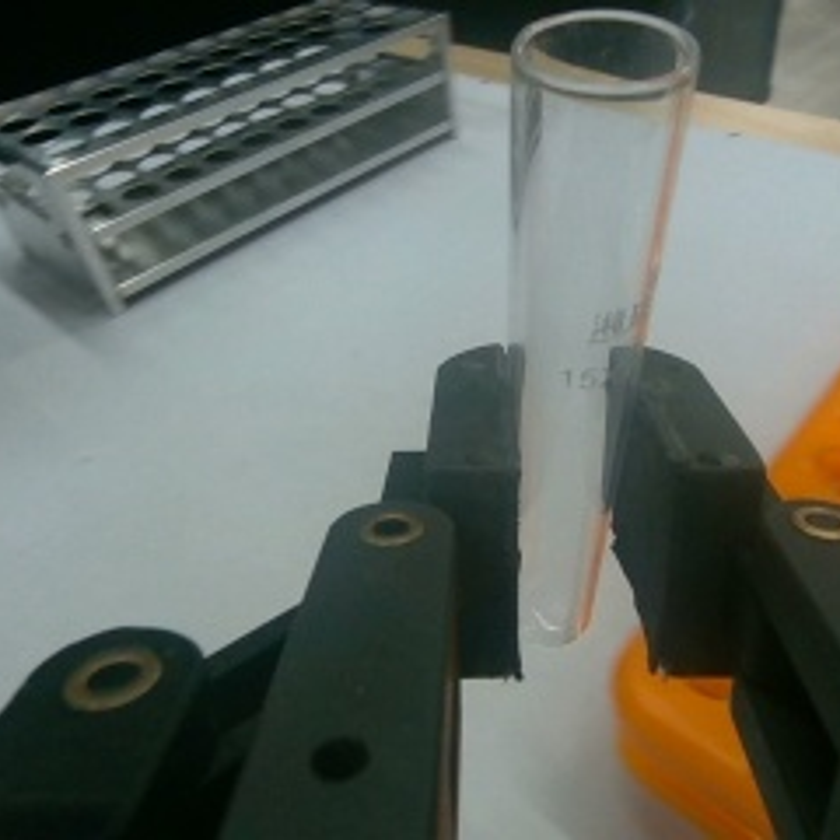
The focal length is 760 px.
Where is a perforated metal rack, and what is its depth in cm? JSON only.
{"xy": [159, 155], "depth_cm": 35.9}
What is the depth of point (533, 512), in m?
0.091
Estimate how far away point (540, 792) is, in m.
0.190
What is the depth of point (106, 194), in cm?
34.7
